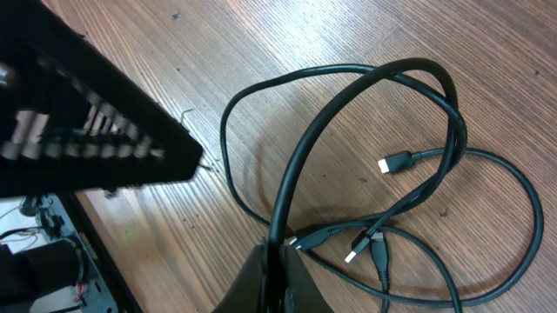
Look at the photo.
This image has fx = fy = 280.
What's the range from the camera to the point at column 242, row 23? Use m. ~0.306 m.
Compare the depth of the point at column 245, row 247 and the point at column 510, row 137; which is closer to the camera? The point at column 510, row 137.
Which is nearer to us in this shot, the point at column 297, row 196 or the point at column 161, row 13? The point at column 297, row 196.
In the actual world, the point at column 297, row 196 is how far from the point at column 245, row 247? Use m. ~0.085 m.
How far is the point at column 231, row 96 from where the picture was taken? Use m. ~0.314 m.
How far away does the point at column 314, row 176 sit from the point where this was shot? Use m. ~0.279 m.
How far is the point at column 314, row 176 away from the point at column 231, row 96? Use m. ~0.127 m.
